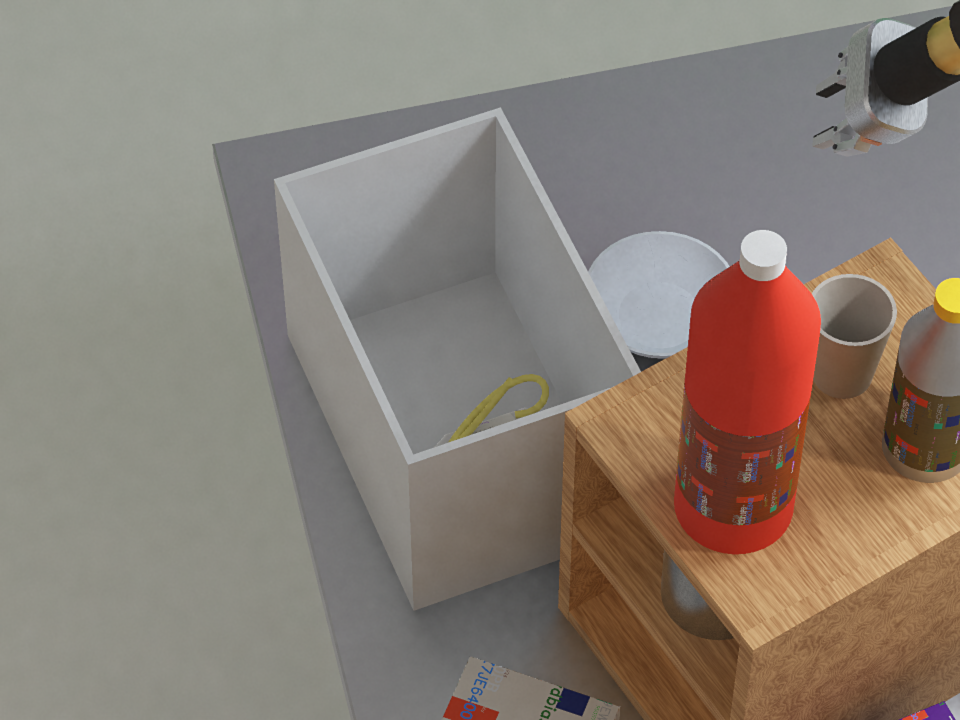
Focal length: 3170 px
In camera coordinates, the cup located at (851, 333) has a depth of 239 cm.
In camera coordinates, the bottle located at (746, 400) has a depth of 214 cm.
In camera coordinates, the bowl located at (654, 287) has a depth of 279 cm.
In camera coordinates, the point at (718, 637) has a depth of 241 cm.
